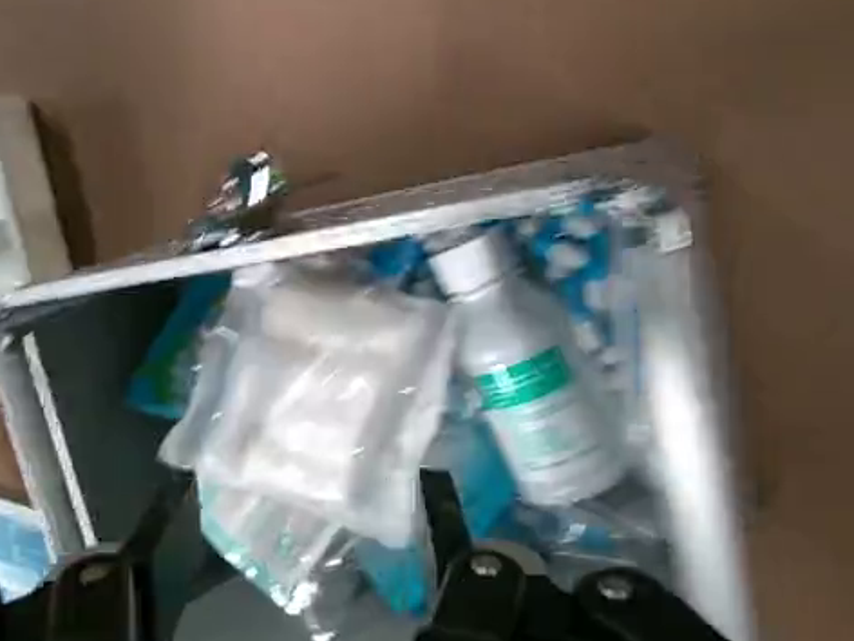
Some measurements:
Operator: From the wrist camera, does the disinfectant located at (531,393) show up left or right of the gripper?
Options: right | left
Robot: right
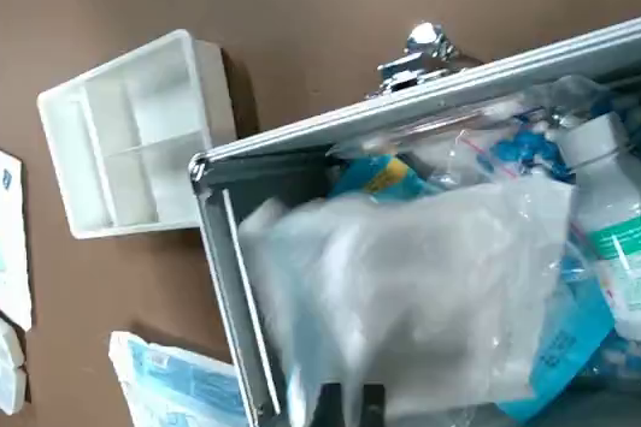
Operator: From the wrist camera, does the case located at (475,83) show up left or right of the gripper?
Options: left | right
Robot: right
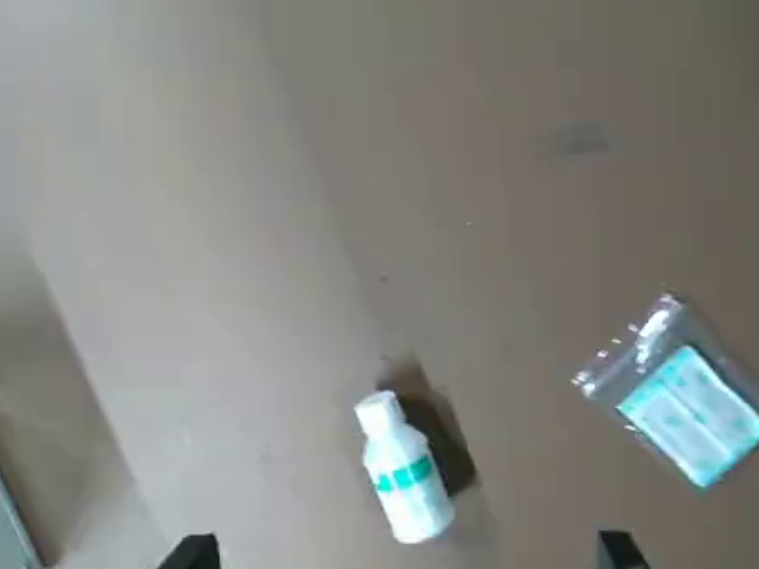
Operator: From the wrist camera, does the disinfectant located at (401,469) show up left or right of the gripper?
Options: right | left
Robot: left
